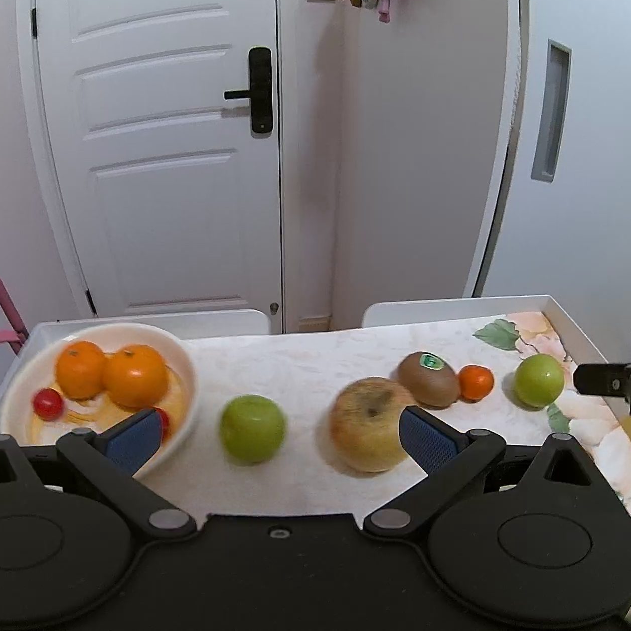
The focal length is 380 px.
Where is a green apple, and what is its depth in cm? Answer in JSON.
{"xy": [253, 422], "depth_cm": 27.4}
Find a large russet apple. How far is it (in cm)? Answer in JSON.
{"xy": [365, 413], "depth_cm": 26.3}
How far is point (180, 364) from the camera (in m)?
0.354
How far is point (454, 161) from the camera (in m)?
0.469
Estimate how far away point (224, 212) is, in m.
1.204
